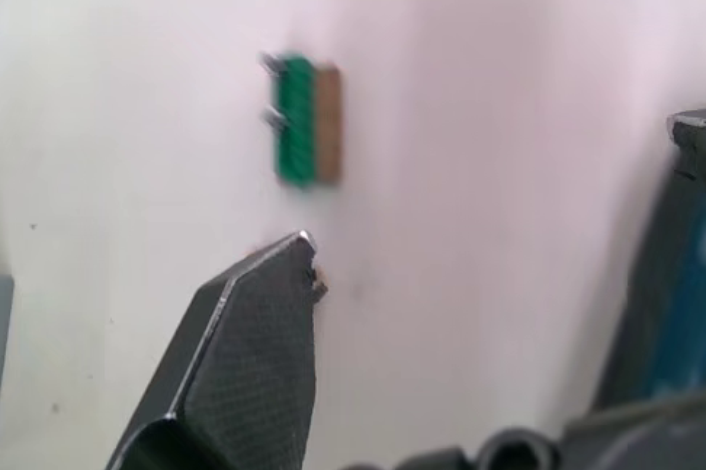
Q1. What's the z-distance of the green terminal block from the camera in centimeters?
A1. 17.9

Q2. The green terminal block: how long in centimeters?
A2. 4.0

